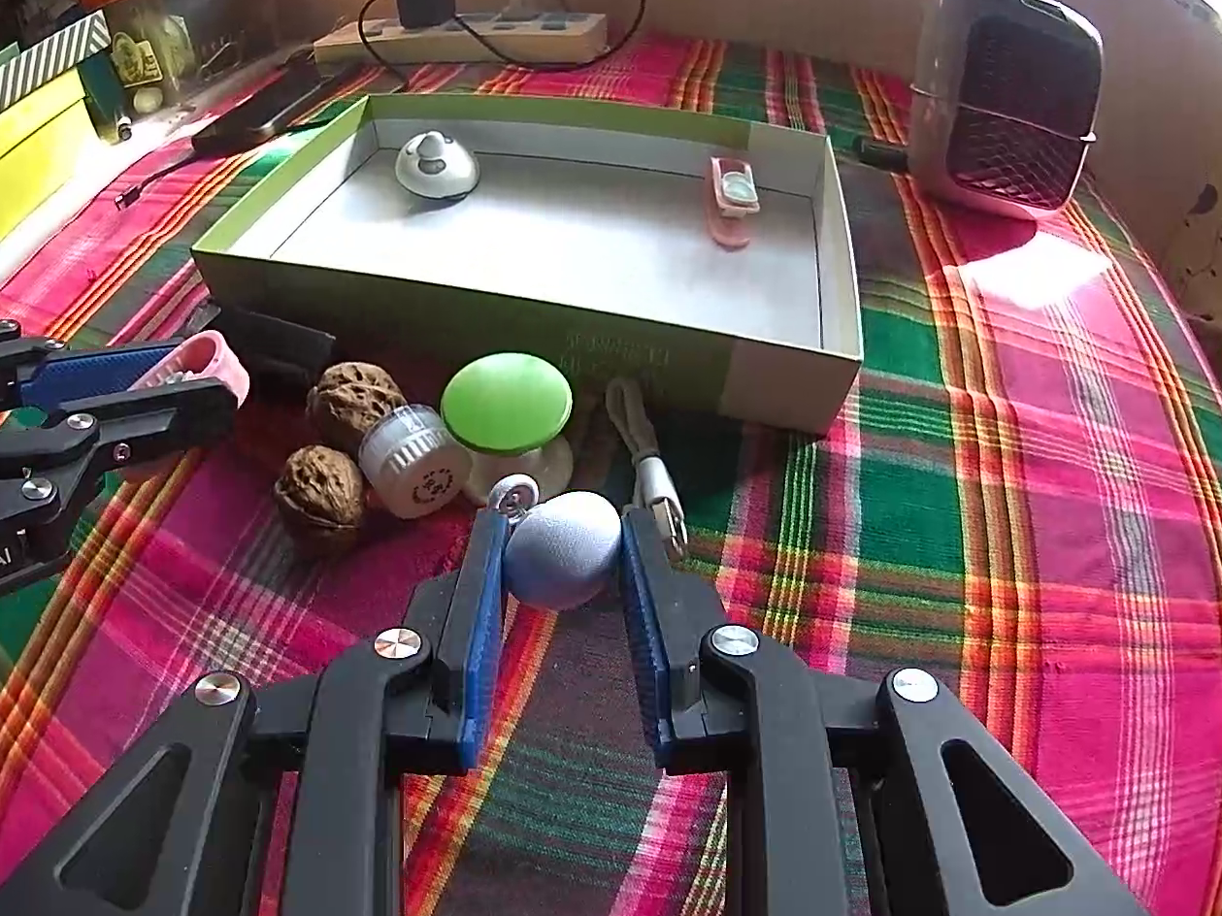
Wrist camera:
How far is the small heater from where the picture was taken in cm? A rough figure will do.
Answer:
22 centimetres.
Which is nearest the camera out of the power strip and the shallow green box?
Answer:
The shallow green box.
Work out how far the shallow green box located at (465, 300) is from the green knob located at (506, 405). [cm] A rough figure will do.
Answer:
4 centimetres.
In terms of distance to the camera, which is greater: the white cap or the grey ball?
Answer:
The white cap.
